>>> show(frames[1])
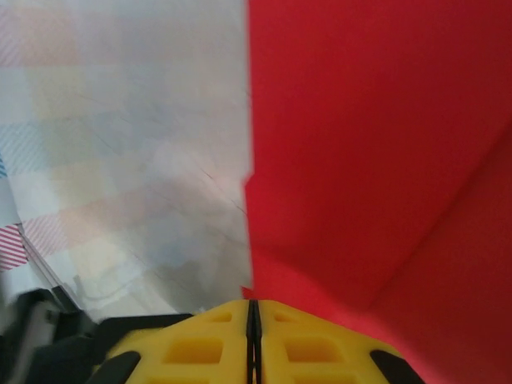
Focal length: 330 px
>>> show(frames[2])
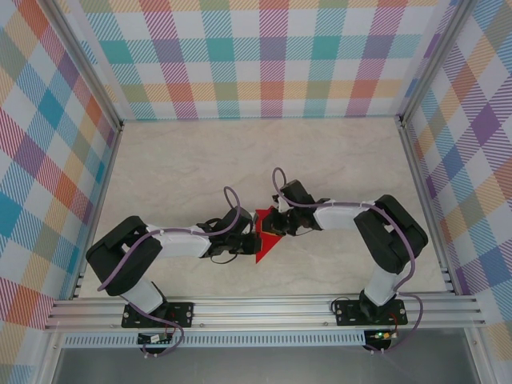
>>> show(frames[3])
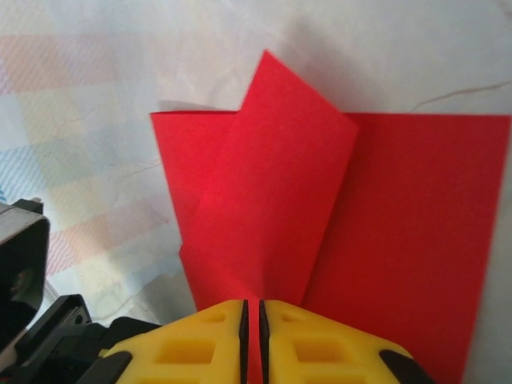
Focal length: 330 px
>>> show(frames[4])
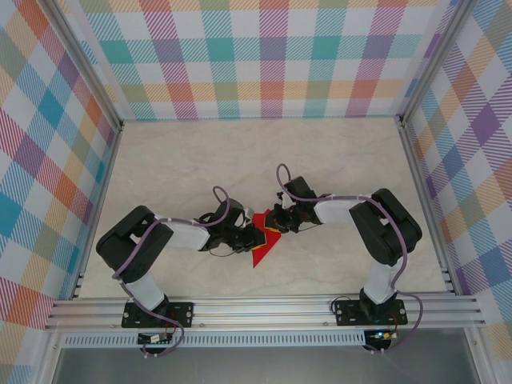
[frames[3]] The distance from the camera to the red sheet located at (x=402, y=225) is 6 centimeters.
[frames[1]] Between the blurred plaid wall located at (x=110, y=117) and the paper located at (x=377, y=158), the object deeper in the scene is the blurred plaid wall.
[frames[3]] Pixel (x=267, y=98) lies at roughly 7 centimeters from the camera.
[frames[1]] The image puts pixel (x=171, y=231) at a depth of 17 centimeters.
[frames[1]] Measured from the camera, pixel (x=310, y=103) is 9 centimeters away.
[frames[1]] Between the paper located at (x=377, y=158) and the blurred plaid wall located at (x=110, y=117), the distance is 15 centimeters.
